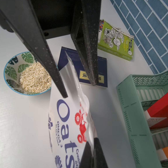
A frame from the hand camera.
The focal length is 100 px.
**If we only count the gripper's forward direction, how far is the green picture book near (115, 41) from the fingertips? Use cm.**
approx. 42.6 cm

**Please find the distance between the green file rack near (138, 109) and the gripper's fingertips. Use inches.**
approx. 8.8 in

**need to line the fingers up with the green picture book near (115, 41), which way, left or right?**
right

